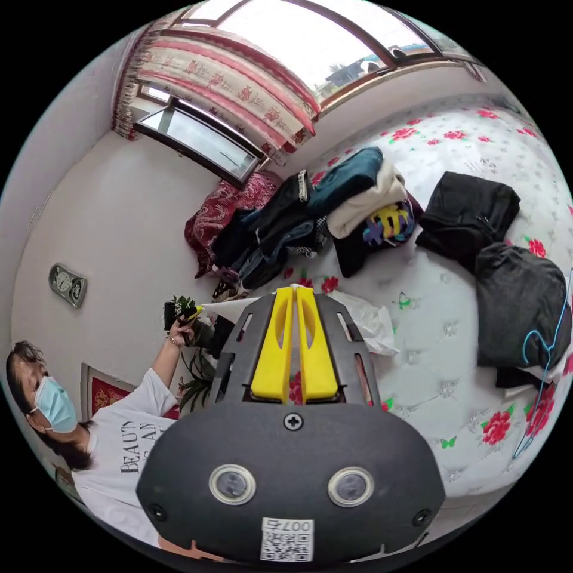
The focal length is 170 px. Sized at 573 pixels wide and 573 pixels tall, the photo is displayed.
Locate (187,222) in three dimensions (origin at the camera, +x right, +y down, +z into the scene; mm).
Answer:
(-1088, -777, 1605)

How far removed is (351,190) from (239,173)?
1677mm

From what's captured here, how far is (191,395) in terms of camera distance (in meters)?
1.32

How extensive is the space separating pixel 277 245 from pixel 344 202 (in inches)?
13.07

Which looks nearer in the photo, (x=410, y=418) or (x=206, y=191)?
(x=410, y=418)

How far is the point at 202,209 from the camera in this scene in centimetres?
146.3

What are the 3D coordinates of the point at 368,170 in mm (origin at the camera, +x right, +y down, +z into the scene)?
(225, -323, 345)

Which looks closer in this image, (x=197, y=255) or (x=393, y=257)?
(x=393, y=257)

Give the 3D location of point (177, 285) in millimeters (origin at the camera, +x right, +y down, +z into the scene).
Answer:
(-1103, -71, 1533)

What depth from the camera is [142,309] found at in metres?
1.28

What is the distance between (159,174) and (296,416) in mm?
2399

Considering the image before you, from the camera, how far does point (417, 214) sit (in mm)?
431

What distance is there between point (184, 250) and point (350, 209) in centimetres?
173.7

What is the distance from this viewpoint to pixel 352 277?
60.1cm

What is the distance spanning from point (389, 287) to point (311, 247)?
0.37 meters

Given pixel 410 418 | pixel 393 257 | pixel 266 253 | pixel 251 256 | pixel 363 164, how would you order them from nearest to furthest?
pixel 410 418 < pixel 363 164 < pixel 393 257 < pixel 266 253 < pixel 251 256

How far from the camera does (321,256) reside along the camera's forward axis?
31.33 inches

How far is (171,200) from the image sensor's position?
1.47 m

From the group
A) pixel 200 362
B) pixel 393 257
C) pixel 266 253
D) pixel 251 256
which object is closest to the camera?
pixel 393 257

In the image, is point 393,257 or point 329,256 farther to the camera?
point 329,256

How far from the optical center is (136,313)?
4.065 feet

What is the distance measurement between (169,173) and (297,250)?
6.442ft

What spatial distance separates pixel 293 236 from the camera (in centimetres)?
65.6
